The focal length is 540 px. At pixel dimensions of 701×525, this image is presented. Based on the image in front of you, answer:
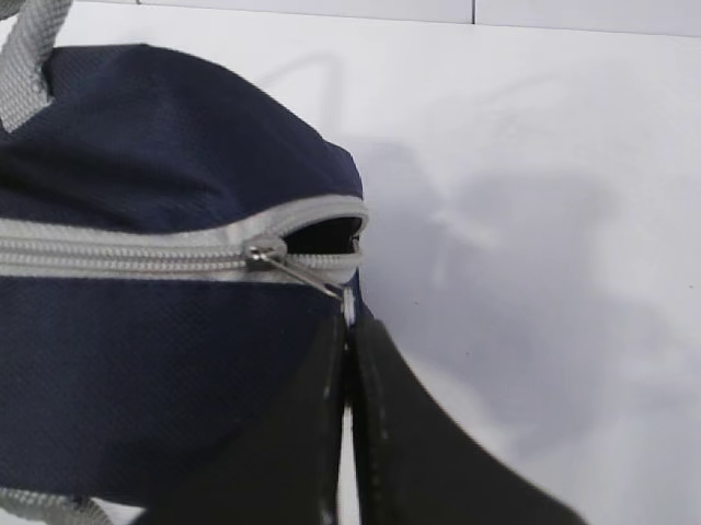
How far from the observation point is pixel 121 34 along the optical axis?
598 millimetres

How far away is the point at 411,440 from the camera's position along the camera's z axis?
73 millimetres

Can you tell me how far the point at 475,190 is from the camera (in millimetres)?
361

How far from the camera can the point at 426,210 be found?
35.9 cm

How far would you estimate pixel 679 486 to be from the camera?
0.799 feet

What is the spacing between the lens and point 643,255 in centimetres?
31.1

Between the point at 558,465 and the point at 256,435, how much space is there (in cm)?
22.5

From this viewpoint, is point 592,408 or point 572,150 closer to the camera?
point 592,408

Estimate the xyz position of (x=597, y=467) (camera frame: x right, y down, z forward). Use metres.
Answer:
(0.114, 0.105, 0.253)

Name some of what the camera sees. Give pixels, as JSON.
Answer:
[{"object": "slider", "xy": [264, 255]}]

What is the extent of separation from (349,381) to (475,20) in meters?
0.447

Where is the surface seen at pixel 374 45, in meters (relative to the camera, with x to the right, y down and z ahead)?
(0.019, -0.176, 0.482)

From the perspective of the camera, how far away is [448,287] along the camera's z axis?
32.2 centimetres

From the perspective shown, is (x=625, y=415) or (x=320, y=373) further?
(x=625, y=415)

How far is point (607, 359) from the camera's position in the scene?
0.280m

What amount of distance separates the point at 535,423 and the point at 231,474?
236 mm

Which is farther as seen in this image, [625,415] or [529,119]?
[529,119]

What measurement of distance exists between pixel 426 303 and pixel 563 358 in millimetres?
79
